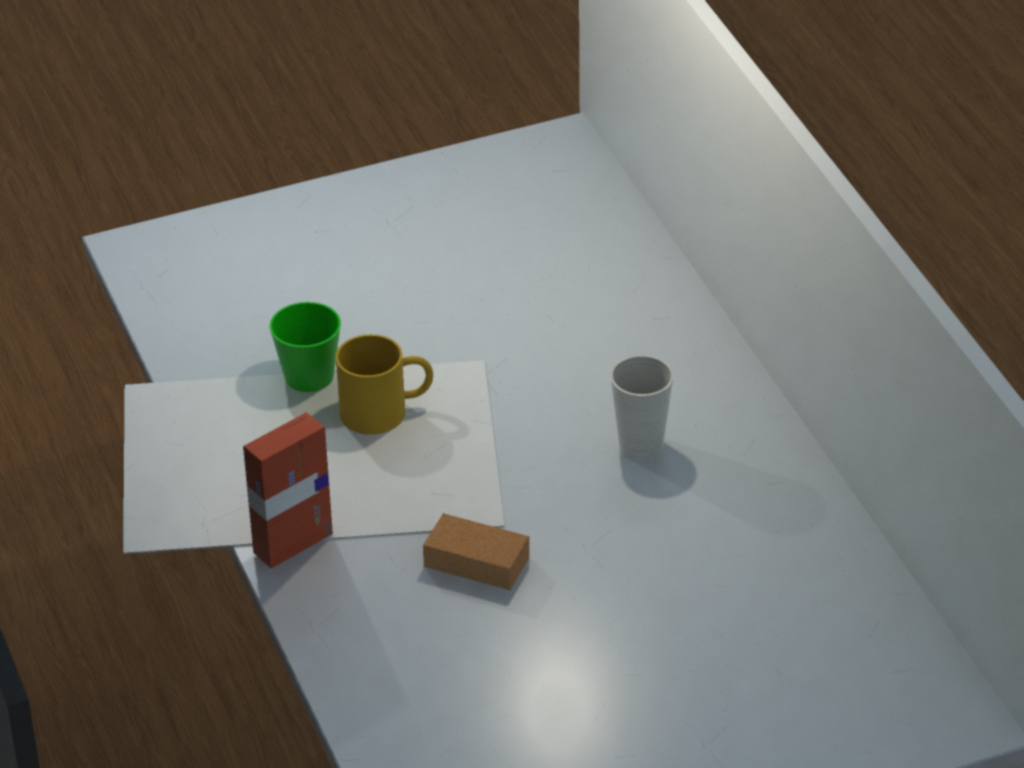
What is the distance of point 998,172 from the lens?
5.509m

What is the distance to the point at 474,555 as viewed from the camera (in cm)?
372.8

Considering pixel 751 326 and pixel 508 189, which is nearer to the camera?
pixel 751 326

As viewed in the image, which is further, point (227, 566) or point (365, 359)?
point (227, 566)

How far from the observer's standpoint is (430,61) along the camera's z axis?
227.85 inches

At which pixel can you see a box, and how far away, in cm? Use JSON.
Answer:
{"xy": [288, 489], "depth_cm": 371.2}

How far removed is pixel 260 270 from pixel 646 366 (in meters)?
0.590

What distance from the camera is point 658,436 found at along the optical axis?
12.718 feet

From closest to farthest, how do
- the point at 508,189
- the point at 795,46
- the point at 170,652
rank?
the point at 508,189, the point at 170,652, the point at 795,46

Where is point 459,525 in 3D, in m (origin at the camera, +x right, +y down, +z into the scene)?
(-0.061, 0.164, 3.767)

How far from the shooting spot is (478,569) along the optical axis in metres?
3.732

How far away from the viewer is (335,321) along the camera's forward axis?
398.9 cm

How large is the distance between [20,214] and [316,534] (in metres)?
1.844

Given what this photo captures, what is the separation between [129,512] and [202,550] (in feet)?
3.280

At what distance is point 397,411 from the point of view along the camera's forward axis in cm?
393.7

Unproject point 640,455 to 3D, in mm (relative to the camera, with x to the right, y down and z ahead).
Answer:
(153, 85, 3890)

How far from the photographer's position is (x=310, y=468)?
12.200 feet

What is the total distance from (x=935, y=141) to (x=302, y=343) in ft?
6.138
